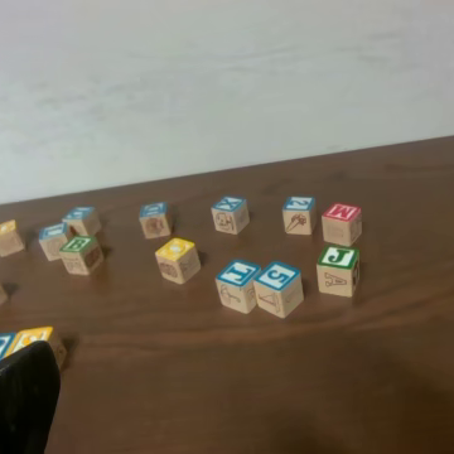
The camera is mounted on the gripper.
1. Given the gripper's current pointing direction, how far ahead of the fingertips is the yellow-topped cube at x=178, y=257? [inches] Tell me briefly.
Still 10.4 inches.
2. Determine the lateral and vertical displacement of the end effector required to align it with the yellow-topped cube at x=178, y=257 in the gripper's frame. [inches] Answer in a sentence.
Go 3.0 inches left and 4.6 inches down.
